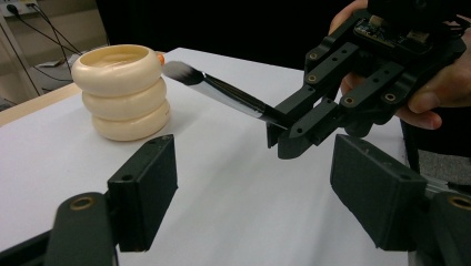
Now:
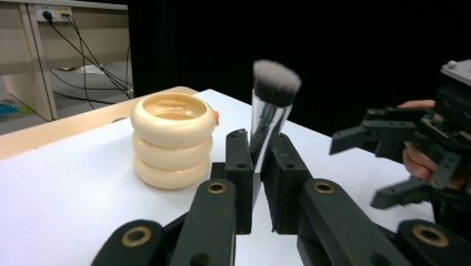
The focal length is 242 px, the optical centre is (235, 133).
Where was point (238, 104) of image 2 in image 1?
[208, 56]
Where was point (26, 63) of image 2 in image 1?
[6, 64]
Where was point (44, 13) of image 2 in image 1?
[9, 7]
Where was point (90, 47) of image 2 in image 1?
[65, 35]
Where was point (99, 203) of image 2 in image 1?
[62, 162]
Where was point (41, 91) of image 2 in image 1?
[31, 90]
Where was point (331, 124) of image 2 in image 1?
hidden
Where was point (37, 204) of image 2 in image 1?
[0, 172]
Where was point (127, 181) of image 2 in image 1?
[90, 140]
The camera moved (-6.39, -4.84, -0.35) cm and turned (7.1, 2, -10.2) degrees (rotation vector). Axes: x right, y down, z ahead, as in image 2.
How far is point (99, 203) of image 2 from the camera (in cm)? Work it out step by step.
In image 1: (62, 162)
Lens distortion: small
With the camera's turn undone = (62, 162) rotated by (-7.1, -2, 10.2) degrees = (41, 161)
Shift in x = 41 - 99 = -58 px
Pixels from centre = 41 - 235 = -194 px
Depth = (focal length * move right - pixels from centre * move ahead) / shift = (242 * (-6.39) - (-194) * (-0.35)) / (-58) = (-1546.38 - 67.9) / (-58) = -1614.28 / (-58) = 27.8 cm
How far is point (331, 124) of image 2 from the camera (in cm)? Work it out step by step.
In image 1: hidden, so can't triangulate
Estimated depth: about 95.3 cm
